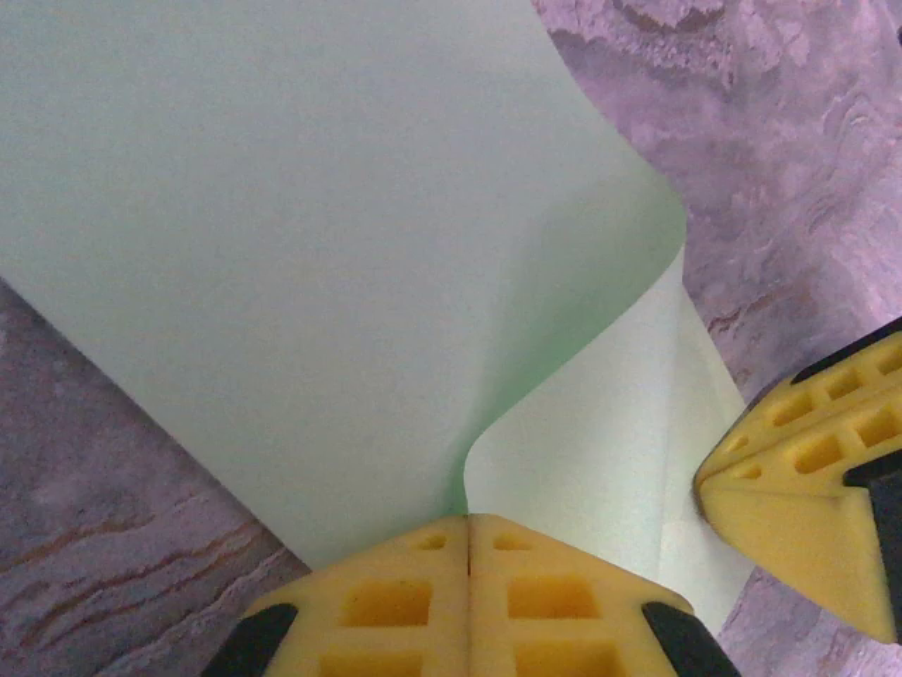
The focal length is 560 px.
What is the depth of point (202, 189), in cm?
7.6
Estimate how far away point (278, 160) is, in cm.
8.2
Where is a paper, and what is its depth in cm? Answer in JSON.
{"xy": [327, 226], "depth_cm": 8.5}
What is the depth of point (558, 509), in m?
0.106
